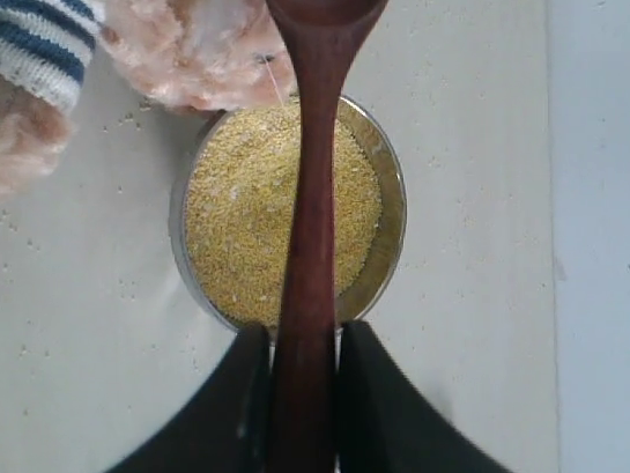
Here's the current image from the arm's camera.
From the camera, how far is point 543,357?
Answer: 0.527 m
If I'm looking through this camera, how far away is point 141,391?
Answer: 0.325 m
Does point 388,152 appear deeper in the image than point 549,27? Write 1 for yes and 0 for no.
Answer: 0
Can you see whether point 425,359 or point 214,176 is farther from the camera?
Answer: Point 425,359
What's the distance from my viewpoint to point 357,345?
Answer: 0.104 m
